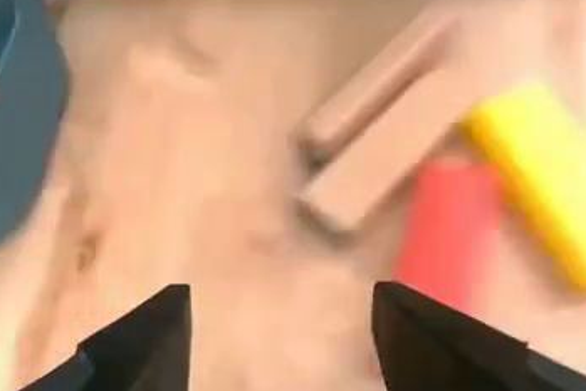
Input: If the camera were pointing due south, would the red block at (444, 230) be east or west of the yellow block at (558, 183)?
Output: East.
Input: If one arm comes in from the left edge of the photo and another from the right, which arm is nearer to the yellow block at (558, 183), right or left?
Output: Right.
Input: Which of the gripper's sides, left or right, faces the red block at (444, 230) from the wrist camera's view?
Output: Right.
